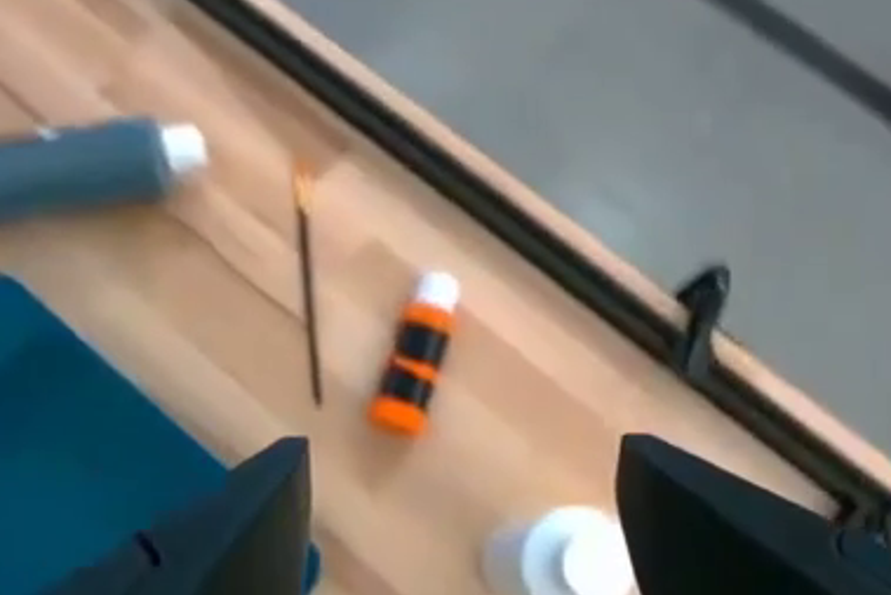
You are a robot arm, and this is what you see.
Question: In a horizontally mirrored copy of this shot, the grey-blue bottle at (71, 170) sits on which side of the white bottle at (558, 563), left or right?
Answer: right

Question: If sunlight bounced off a mirror at the grey-blue bottle at (71, 170) and landed on the white bottle at (558, 563), which way in the frame would the reflected light travel, right or left?
Answer: right

Question: Suppose the orange bottle at (405, 389) and the white bottle at (558, 563) traded spots. Would the orange bottle at (405, 389) then be farther from the camera than the white bottle at (558, 563)?
Answer: no

Question: Suppose the wrist-camera picture is spun 180 degrees. Of the white bottle at (558, 563) or the grey-blue bottle at (71, 170), which ends up closer to the image's bottom?
Answer: the grey-blue bottle

Question: Measuring in pixels up from the bottom edge of the photo, is the grey-blue bottle at (71, 170) at a greater height than the orange bottle at (405, 389)?
Answer: yes

